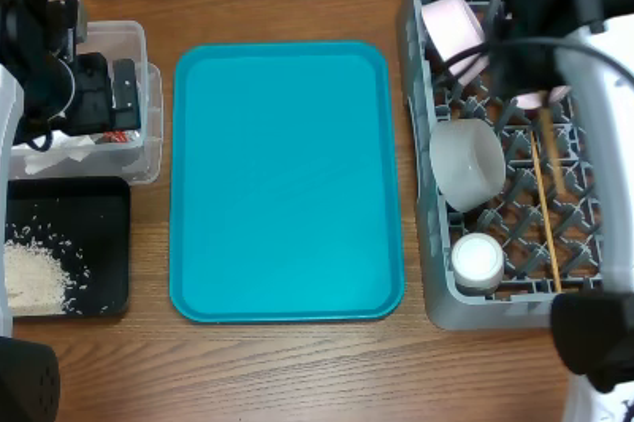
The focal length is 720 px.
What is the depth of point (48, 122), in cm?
64.2
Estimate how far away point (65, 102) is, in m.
0.623
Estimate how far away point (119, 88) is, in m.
0.670
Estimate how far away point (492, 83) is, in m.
0.654
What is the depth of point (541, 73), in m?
0.628
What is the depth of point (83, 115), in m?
0.650
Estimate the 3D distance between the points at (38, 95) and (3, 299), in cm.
19.0
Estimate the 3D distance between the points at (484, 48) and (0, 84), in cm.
41.9
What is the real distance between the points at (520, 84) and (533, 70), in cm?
2.8
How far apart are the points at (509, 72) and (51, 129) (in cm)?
41.5
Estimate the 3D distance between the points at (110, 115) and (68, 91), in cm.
4.3
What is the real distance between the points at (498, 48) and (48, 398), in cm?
48.2
